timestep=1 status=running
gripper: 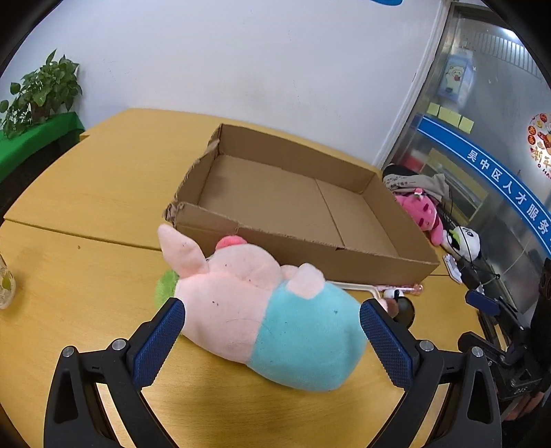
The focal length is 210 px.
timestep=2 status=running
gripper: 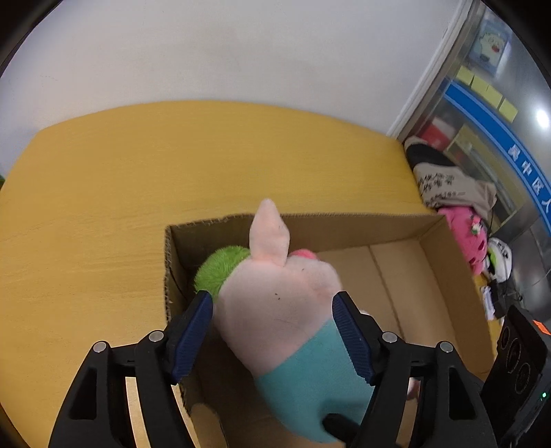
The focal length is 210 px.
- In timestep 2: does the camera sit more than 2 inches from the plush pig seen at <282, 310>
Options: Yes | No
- Yes
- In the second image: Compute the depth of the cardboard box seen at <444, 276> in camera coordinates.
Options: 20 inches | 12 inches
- 12 inches
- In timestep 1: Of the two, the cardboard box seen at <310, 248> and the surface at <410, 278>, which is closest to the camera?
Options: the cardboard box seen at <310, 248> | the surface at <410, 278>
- the cardboard box seen at <310, 248>
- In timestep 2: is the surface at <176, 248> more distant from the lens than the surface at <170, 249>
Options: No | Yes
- Yes
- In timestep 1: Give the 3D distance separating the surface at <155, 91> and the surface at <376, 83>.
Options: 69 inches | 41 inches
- 41 inches
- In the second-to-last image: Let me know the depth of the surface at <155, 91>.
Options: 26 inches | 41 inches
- 26 inches
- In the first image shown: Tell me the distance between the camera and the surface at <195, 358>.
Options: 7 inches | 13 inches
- 7 inches
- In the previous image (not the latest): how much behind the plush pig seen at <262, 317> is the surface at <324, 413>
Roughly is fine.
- 1 inch.
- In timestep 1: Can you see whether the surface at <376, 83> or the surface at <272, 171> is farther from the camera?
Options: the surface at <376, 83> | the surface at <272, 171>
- the surface at <376, 83>
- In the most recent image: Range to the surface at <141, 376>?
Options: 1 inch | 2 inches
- 2 inches
